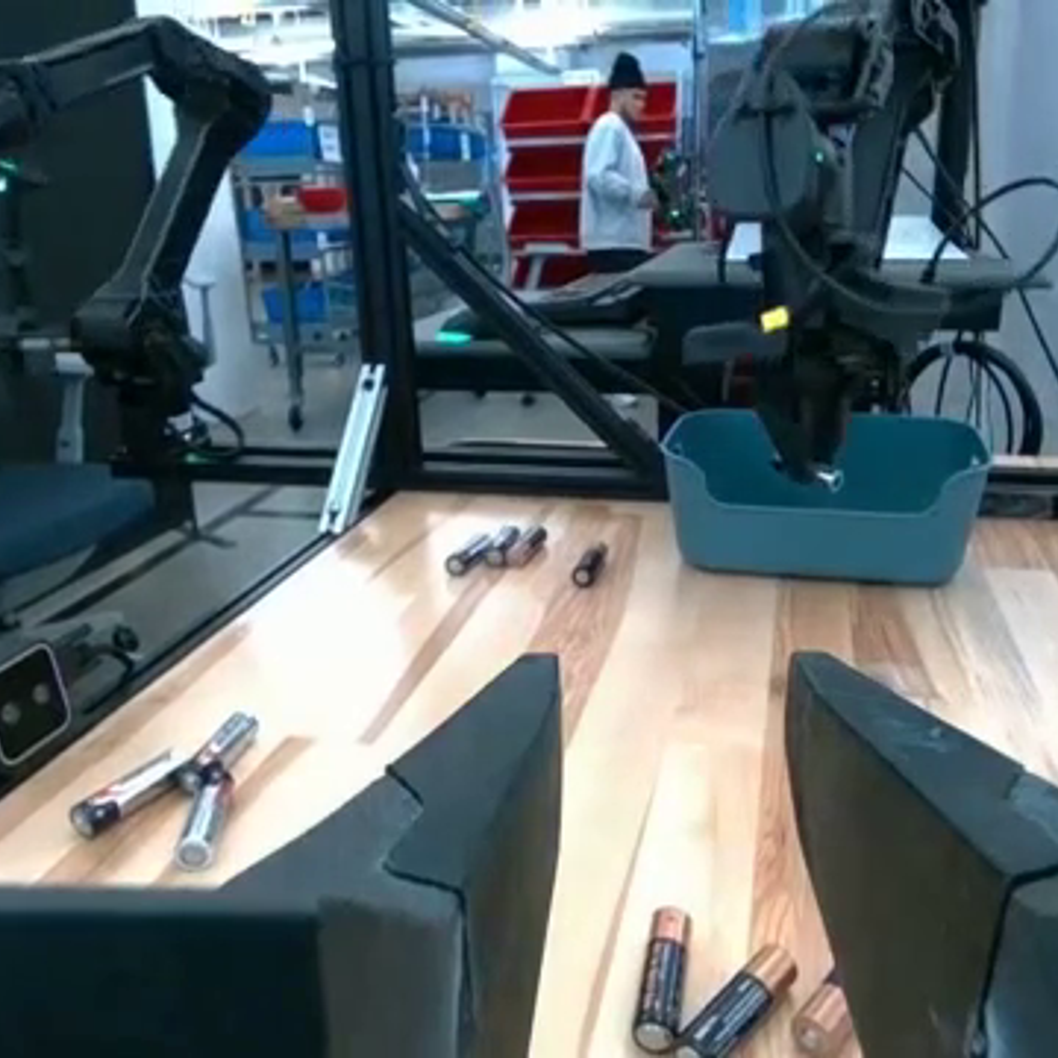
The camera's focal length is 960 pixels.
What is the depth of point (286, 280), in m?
3.967
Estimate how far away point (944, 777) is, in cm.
7.3
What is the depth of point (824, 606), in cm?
57.5
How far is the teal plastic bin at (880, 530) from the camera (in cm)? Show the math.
True span ≈ 18.8 cm
Edge pixels: (668, 485), (979, 504)
Span in the image = √((979 - 668)² + (504 - 485)²) = 312 px
Depth = focal length × true span / span in the image = 960 × 18.8 / 312 = 57.8 cm
